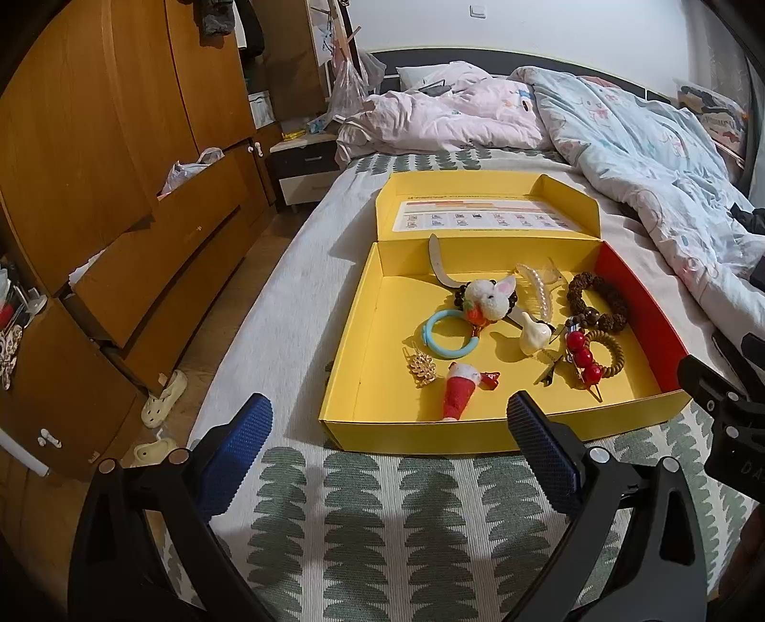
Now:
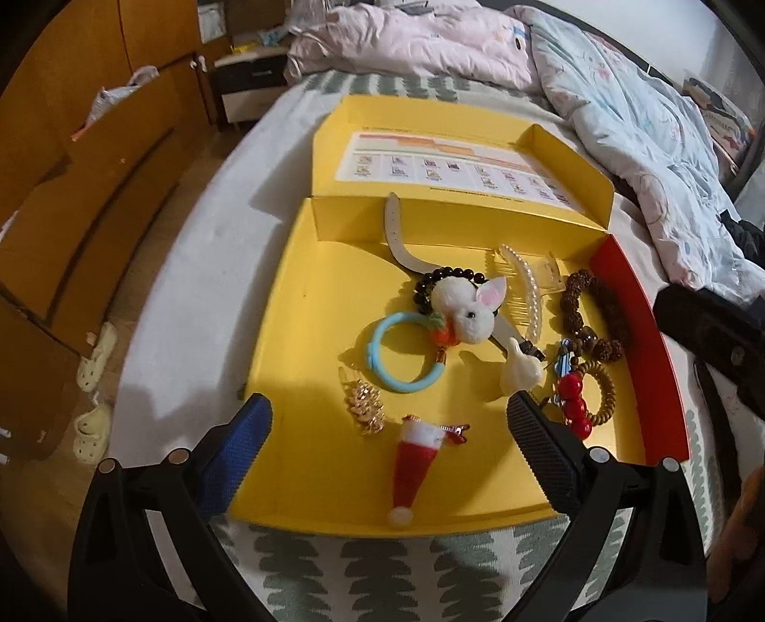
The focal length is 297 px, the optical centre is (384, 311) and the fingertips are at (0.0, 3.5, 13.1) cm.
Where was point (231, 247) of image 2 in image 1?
[316, 282]
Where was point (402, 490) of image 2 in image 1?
[451, 410]
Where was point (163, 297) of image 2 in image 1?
[260, 318]
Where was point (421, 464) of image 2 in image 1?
[464, 392]
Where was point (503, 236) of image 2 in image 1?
[517, 257]
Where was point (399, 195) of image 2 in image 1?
[437, 235]
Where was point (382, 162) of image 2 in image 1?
[424, 218]
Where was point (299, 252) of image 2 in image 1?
[371, 280]
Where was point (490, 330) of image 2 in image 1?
[506, 307]
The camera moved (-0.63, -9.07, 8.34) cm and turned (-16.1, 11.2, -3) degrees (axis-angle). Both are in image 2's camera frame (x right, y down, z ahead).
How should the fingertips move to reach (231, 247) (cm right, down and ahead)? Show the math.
In image 1: (316, 282)
Lens distortion: too large to triangulate
Depth by eye ≈ 27.1 cm
Right of the camera ≈ -15.7 cm
Down from the camera ≈ -6.6 cm
Offset = (right, down, depth) - fingertips = (-15.7, -6.6, 27.1) - (0.0, 3.5, 13.1) = (-15.7, -10.1, 14.0) cm
Would closing now pinch that exact spot? no
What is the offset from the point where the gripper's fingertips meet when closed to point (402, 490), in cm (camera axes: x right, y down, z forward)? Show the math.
In image 1: (451, 410)
Lens distortion: too large to triangulate
Depth by eye ≈ 14.9 cm
Right of the camera ≈ 1.1 cm
Down from the camera ≈ 10.3 cm
Offset = (right, down, depth) - fingertips = (1.1, 10.3, 14.9) - (0.0, 3.5, 13.1) = (1.1, 6.8, 1.8) cm
Would closing now pinch that exact spot? no
